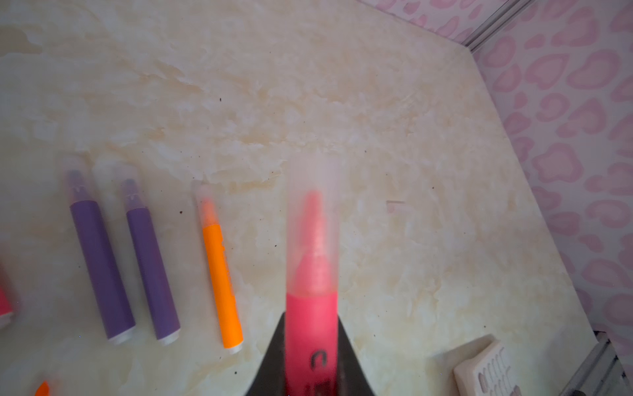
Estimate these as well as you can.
Looking at this photo, would you say the surface at x=514, y=363 is nearer to the camera than the orange marker pen at x=223, y=284?
A) No B) Yes
A)
The surface at x=182, y=137 is how far from the camera?
A) 217 mm B) 125 mm
A)
Which one is less deep in the scene, the surface at x=115, y=358 or the surface at x=80, y=141?
A) the surface at x=80, y=141 B) the surface at x=115, y=358
B)
Do you think the surface at x=408, y=42 or the surface at x=339, y=83 is closer to the camera?
A) the surface at x=408, y=42 B) the surface at x=339, y=83
B)
Tell me the distance from the camera to the surface at x=257, y=251.
A) 630 mm B) 369 mm C) 217 mm
C)
Checking: how far is the orange marker pen at x=223, y=284 from the surface at x=514, y=363?
A) 665 mm B) 281 mm C) 432 mm
C)
Please determine how far apart the surface at x=257, y=251 and the surface at x=408, y=42 are.
A) 149 mm B) 79 mm C) 519 mm D) 278 mm
C)
What is the true 3D distance from the surface at x=339, y=83 to the surface at x=80, y=141?
A) 549 mm B) 306 mm C) 985 mm D) 171 mm
B)
